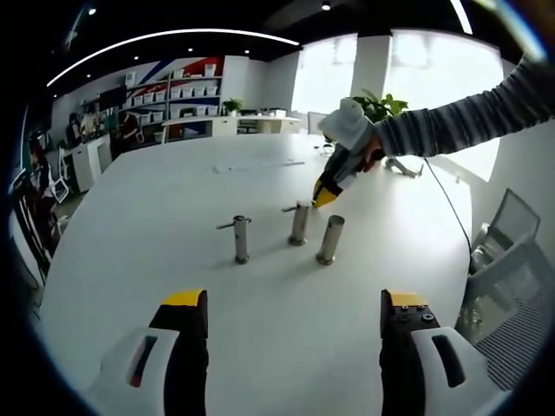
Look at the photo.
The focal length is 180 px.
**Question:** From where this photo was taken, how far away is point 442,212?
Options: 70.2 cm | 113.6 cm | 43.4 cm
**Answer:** 43.4 cm

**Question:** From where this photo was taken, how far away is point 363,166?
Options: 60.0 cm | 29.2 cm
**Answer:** 29.2 cm

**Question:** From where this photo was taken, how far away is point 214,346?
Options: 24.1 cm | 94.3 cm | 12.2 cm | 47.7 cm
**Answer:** 12.2 cm

